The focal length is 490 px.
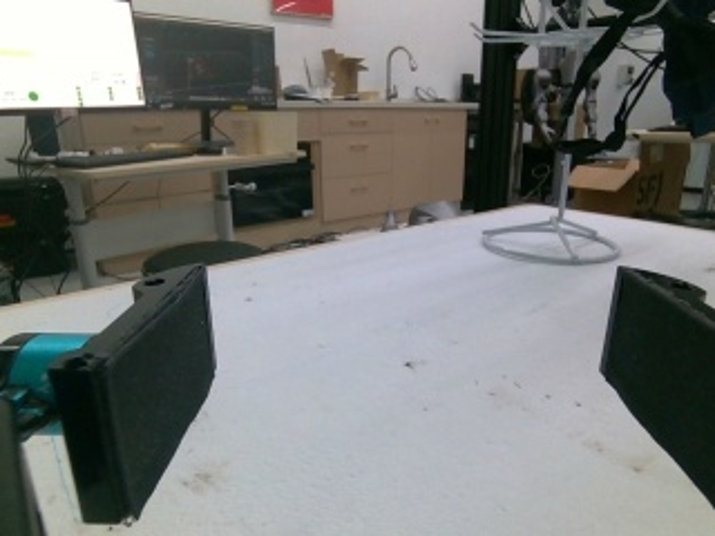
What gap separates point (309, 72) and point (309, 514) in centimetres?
327.5

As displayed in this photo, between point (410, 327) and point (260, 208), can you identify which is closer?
point (410, 327)

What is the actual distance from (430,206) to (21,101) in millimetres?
1894

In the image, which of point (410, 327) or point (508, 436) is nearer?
point (508, 436)

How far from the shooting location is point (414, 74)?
11.724 feet

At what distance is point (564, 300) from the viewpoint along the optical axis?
36.4 centimetres

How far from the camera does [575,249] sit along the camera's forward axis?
49.8 centimetres

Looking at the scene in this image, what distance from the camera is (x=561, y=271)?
0.430 meters

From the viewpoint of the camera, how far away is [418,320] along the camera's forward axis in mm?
333

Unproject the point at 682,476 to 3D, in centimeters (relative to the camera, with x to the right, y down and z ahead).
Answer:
(12.7, 8.2, 18.8)

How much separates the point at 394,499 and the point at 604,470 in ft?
0.281

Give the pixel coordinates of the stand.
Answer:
(553, 240)

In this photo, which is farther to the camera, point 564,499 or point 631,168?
point 631,168

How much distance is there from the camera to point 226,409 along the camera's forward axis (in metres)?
0.237

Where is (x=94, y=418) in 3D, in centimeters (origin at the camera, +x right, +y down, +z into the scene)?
(-3.3, 1.9, 6.1)

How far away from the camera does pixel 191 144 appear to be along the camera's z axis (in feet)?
5.847

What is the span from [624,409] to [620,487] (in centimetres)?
5.6

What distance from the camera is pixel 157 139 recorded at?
2421 mm
